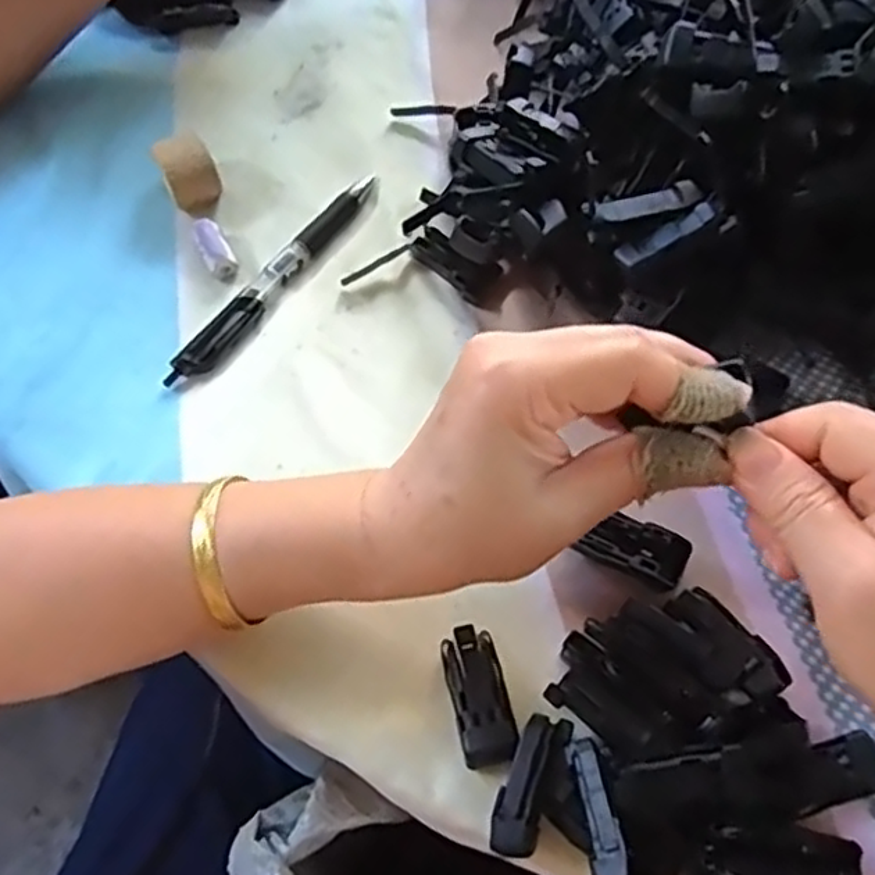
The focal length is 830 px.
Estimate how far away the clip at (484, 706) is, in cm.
30.0
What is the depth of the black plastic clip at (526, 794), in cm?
28.0
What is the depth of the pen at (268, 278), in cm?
39.3
